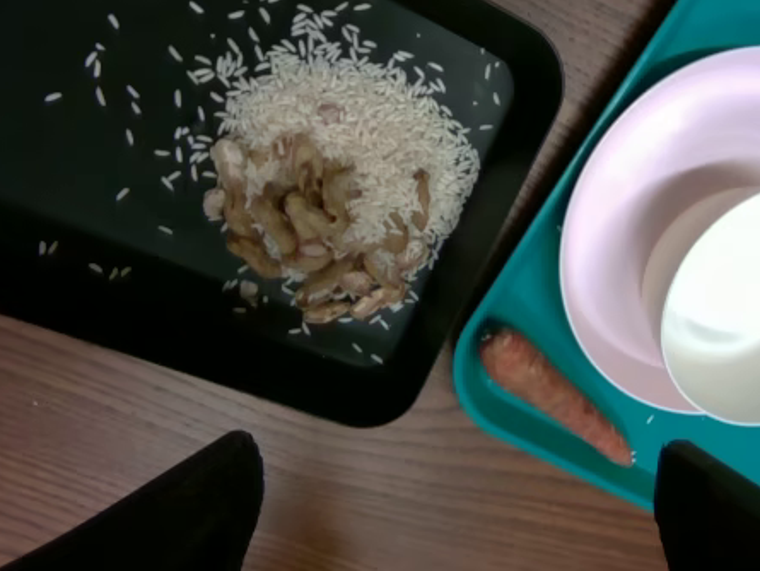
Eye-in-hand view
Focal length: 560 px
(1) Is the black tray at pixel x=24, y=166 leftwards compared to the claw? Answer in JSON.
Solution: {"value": true}
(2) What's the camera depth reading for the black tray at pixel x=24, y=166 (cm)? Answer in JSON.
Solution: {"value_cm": 23.4}
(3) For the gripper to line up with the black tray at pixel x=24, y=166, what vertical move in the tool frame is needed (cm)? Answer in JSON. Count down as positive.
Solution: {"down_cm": -0.7}
